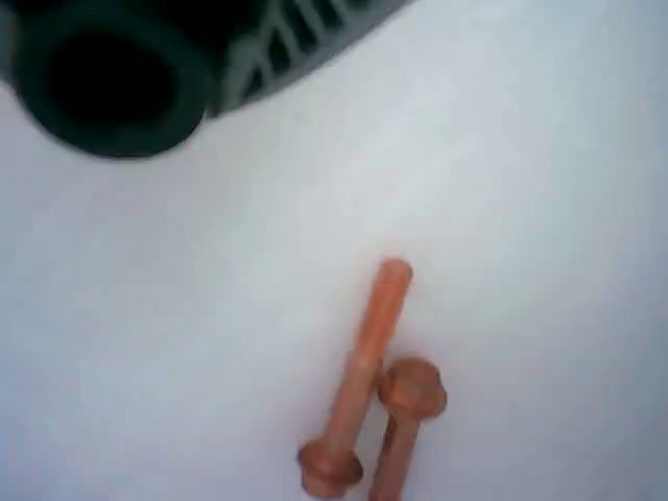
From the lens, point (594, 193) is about 8.5 centimetres away.
